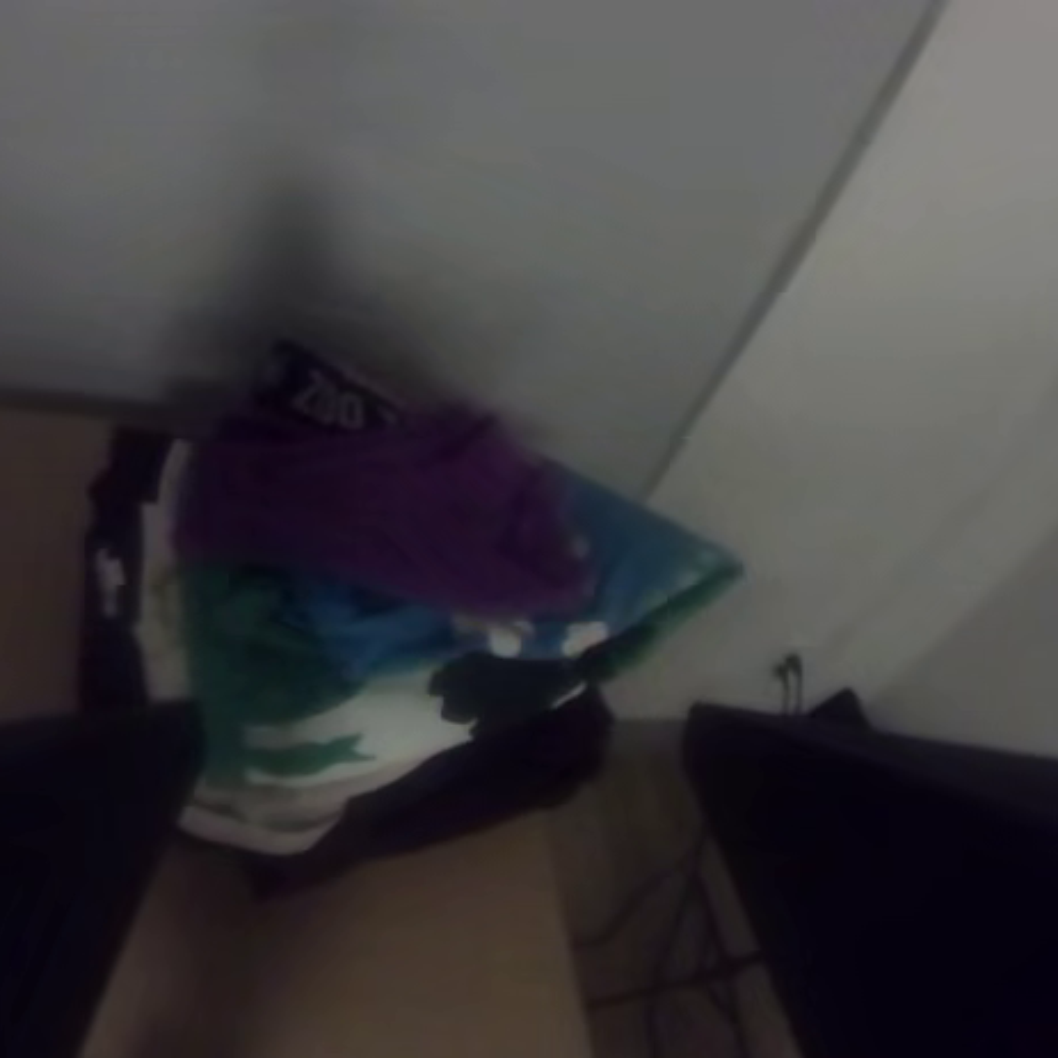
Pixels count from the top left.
how long is the thing, the purple cloth seen at (407, 508)
Roughly 19.7 centimetres
How much distance lies between the purple cloth seen at (407, 508) and the dark cloth seen at (515, 773), point to point?
Roughly 16.8 centimetres
Give me the range from the camera to the purple cloth seen at (407, 508).
Roughly 39.0 centimetres
